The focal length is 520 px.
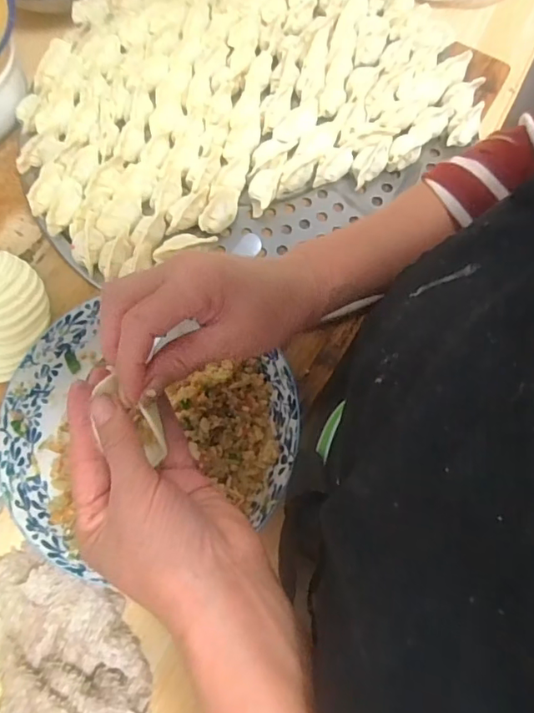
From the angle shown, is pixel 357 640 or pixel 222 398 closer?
pixel 357 640

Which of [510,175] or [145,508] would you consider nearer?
[145,508]

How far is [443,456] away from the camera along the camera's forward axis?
186 millimetres

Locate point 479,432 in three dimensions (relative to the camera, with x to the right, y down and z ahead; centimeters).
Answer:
(6.9, 2.4, 17.4)

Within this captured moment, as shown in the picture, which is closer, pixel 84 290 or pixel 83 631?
pixel 83 631

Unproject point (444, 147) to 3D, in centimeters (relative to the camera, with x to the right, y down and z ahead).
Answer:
(16.5, -19.5, 47.3)

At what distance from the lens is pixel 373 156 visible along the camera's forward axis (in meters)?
0.435

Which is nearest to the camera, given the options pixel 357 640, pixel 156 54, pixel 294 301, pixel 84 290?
pixel 357 640

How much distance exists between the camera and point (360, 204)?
18.09 inches

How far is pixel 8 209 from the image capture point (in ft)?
1.500

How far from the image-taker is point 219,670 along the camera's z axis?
0.735 ft

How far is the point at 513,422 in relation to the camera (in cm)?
16.4

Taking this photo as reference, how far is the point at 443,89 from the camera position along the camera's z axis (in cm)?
47.2

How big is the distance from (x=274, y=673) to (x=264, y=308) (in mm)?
168

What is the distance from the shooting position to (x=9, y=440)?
362 millimetres

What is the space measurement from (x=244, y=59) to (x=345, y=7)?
4.72 inches

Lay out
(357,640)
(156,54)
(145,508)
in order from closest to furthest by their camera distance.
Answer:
(357,640), (145,508), (156,54)

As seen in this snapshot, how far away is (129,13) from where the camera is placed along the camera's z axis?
496 mm

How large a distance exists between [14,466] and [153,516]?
0.168 meters

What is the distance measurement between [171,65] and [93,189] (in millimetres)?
156

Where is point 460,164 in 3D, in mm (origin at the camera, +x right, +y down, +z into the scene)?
(123, -122, 324)

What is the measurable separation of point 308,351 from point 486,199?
0.172 meters

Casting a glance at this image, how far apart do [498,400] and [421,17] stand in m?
0.481
